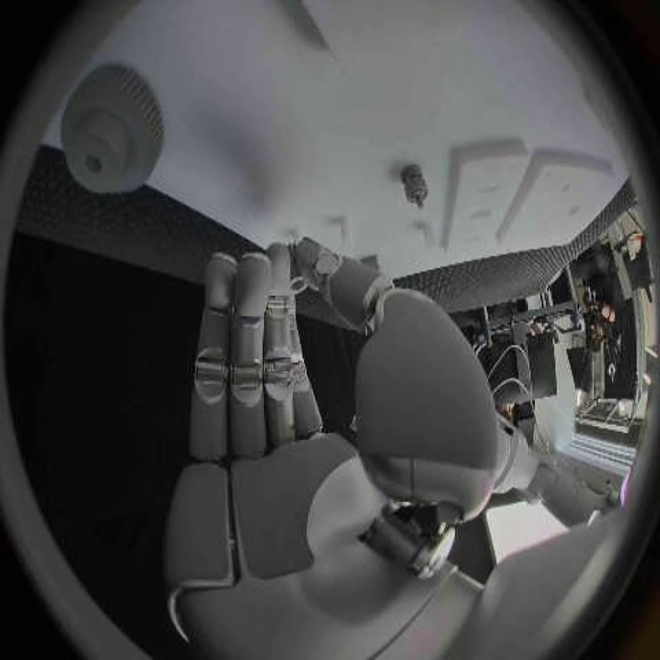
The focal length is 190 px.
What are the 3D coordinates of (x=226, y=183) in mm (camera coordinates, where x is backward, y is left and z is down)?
(-92, 61, -72)

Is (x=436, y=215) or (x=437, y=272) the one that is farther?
(x=437, y=272)

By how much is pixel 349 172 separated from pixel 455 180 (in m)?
0.070

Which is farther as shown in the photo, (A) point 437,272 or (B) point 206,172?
(A) point 437,272

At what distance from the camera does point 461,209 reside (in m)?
0.109

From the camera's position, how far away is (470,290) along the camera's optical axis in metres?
0.330

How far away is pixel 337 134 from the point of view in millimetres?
74

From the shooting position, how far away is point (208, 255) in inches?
6.46

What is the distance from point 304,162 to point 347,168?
0.083 feet

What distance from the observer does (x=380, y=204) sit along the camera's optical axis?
0.401ft

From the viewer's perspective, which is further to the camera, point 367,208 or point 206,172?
point 367,208

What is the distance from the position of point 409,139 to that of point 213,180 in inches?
4.48

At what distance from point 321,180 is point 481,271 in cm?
29.9

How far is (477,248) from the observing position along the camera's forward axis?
16.7cm

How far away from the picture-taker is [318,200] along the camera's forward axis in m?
0.118

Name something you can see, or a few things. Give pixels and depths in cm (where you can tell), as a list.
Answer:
- board (344,96)
- small peg (413,180): 8.9 cm
- round knob (103,131)

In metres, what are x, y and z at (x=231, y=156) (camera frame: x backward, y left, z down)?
(-0.077, 0.050, -0.075)

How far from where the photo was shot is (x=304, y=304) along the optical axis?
0.356 meters
